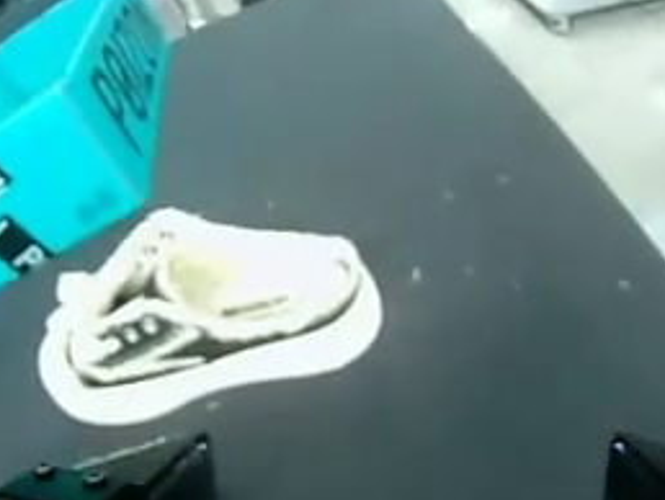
What depth would a depth sensor at the camera report for the surface at (648, 418)? 24.6 centimeters
The surface at (637, 161) to the surface at (277, 76), how far? 105.3 centimeters
how far is the surface at (648, 418) from the surface at (271, 287) in real life 24.5 centimeters
State how much farther from the camera the surface at (637, 161) is than the surface at (21, 271). 69.6 centimeters
The surface at (375, 472) closer than the surface at (277, 76)? (yes/no) yes
Nearer to camera: the surface at (199, 490), or the surface at (271, 287)? the surface at (199, 490)
distance from the surface at (21, 271) to the surface at (375, 472)? 45.7 centimeters
